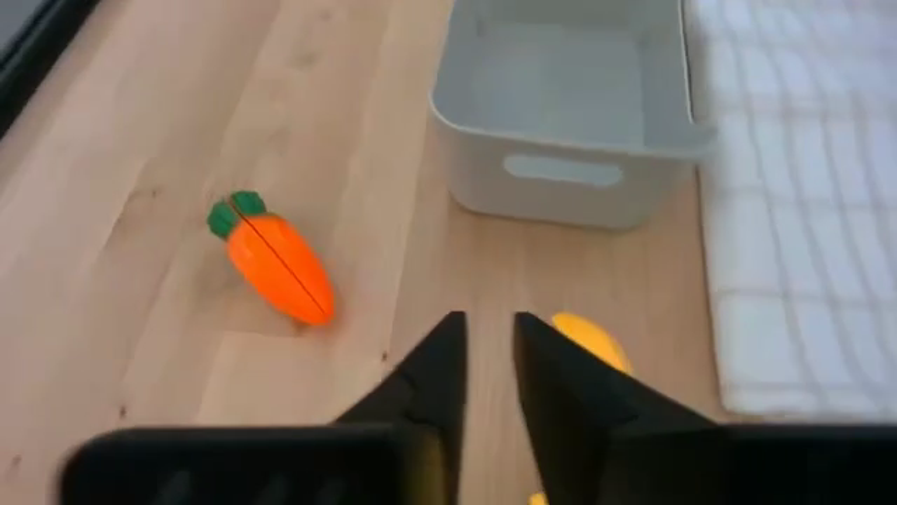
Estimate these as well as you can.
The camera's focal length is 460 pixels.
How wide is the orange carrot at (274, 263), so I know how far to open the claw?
3.6 cm
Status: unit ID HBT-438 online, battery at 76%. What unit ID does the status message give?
HBT-438
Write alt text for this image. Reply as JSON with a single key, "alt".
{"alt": "A gripper above a wooden surface with a toy carrot, a grey bin and a white checked cloth"}
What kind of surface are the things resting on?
They are on a light wooden surface.
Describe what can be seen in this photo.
An orange toy carrot with a green top lies to the left of a light grey plastic bin, with a white checked cloth on the right. Dark gripper fingers reach in from the bottom, and a yellow object is partly hidden behind them.
